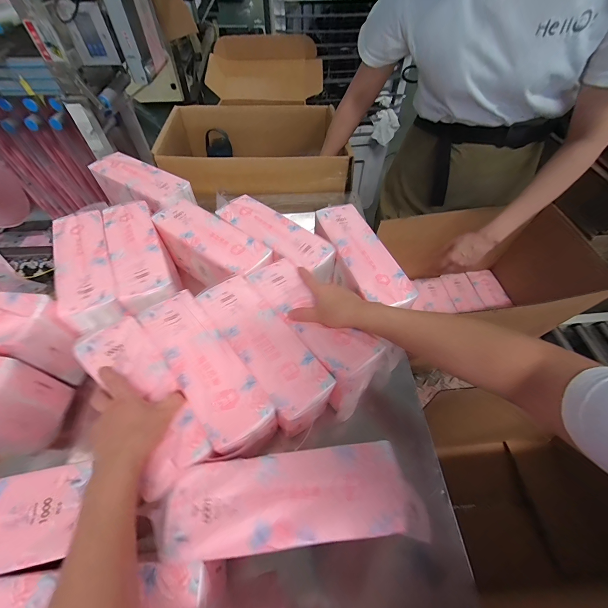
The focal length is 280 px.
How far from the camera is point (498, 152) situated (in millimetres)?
606

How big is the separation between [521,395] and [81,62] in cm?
137.7

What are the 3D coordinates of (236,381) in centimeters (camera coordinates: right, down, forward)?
(-9.3, 10.6, 38.8)

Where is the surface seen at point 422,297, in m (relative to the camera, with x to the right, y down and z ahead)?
(0.360, -0.019, 0.856)

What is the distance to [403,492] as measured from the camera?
316mm

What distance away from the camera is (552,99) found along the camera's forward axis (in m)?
0.520

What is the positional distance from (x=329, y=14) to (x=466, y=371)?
1.506 metres

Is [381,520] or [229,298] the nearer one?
[381,520]

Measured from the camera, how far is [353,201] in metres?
0.829

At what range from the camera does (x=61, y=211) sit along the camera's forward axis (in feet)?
4.479

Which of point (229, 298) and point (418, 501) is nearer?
point (418, 501)

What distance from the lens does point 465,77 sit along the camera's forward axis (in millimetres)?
496

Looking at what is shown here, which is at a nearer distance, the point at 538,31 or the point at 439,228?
the point at 538,31

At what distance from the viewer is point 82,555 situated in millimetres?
222

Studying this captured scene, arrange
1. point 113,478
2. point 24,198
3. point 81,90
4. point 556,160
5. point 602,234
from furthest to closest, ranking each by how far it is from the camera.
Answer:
point 24,198 > point 602,234 > point 81,90 > point 556,160 > point 113,478

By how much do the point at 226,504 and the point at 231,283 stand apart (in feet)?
1.017

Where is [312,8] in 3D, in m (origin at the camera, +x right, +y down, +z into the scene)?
(0.033, -1.184, 1.132)

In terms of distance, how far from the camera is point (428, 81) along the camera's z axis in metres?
0.557

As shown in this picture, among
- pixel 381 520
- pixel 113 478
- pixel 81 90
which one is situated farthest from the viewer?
pixel 81 90

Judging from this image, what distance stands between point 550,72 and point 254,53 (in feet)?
3.785

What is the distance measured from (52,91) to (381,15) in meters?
1.076

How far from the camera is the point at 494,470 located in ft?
2.359

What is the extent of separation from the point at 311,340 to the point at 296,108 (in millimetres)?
910
